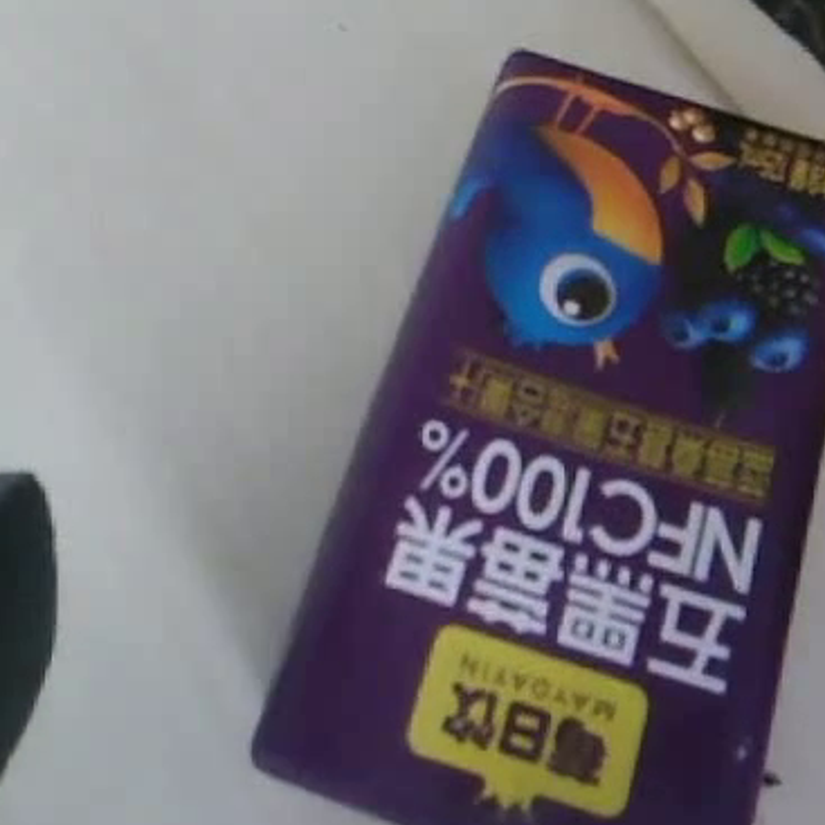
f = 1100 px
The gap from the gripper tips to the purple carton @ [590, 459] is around 1.3 centimetres.
